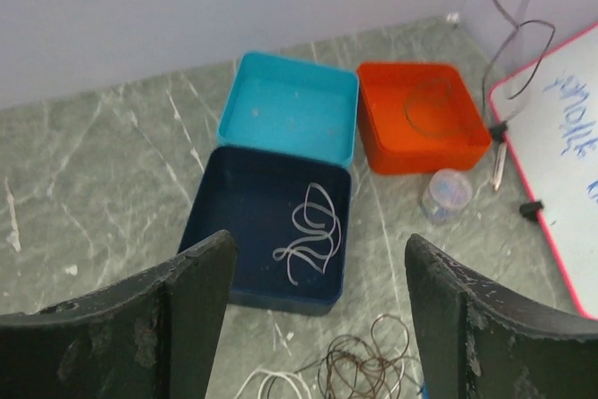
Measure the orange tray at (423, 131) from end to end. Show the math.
Actual size ≈ 19.9 cm
Edges: (358, 118), (479, 116)
Apparent size = √((479 - 358)² + (118 - 116)²) = 121 px
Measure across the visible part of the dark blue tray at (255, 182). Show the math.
Actual size ≈ 19.5 cm
Edges: (254, 307), (279, 154)
Apparent size = √((279 - 254)² + (307 - 154)²) = 155 px
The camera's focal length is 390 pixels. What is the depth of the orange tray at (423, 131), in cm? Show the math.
Distance = focal length × actual size / apparent size = 390 × 19.9 / 121 = 64.1 cm
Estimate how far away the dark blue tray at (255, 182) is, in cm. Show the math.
Distance = focal length × actual size / apparent size = 390 × 19.5 / 155 = 49.1 cm
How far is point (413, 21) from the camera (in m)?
0.805
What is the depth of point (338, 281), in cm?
44.4
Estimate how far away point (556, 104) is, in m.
0.595
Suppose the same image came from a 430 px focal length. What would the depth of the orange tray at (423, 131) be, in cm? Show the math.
Distance = focal length × actual size / apparent size = 430 × 19.9 / 121 = 70.7 cm
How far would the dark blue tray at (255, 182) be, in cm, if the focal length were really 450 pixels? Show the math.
Distance = focal length × actual size / apparent size = 450 × 19.5 / 155 = 56.6 cm
